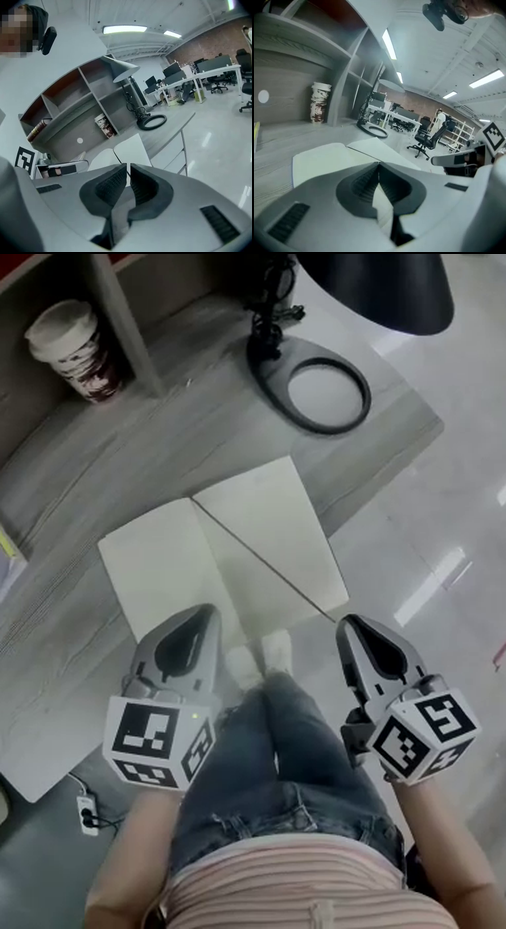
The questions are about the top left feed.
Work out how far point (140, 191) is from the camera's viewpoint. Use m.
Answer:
About 0.075 m
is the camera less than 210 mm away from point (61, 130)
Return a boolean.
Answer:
False
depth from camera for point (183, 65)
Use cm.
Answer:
About 139.0 cm
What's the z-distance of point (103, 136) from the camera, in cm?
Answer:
About 59.8 cm
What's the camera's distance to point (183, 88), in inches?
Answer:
About 78.5 in
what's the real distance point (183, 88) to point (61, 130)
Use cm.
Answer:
About 318.4 cm
